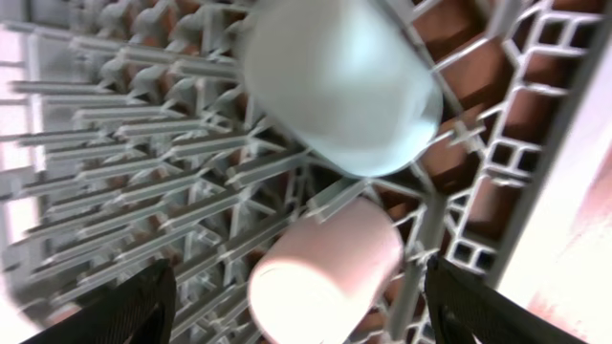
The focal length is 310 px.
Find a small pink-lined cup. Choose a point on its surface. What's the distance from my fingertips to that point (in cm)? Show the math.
Where the fingertips would meet: pixel (302, 284), depth ≈ 9.5 cm
Small pink-lined cup: pixel (321, 275), depth ≈ 14.5 cm
Forward = object depth - fingertip depth = 14.5 - 9.5 = 5.0 cm
Right of the fingertips ≈ 0.9 cm
Down from the fingertips ≈ 1.4 cm
Straight-line distance = √(forward² + right² + down²) = √(5.0² + 0.9² + 1.4²) = 5.3 cm
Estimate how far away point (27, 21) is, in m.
0.307
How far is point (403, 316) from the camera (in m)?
0.178
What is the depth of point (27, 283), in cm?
38.5
